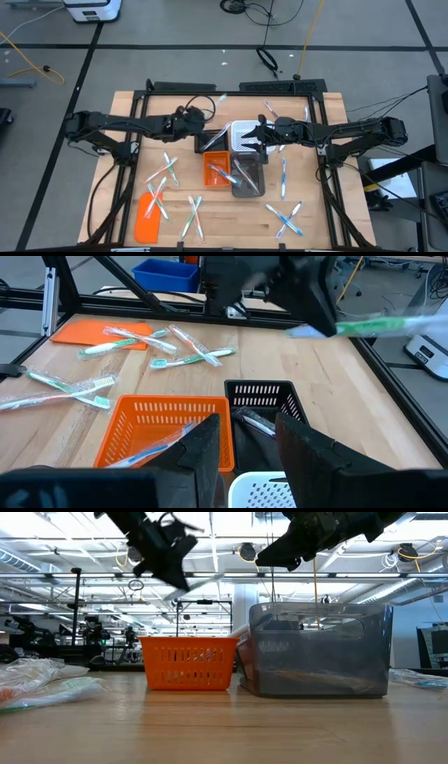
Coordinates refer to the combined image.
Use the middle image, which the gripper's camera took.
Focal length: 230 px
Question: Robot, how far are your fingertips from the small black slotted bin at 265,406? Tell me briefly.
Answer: Measured at the fingertips, my distance to the small black slotted bin at 265,406 is 290mm.

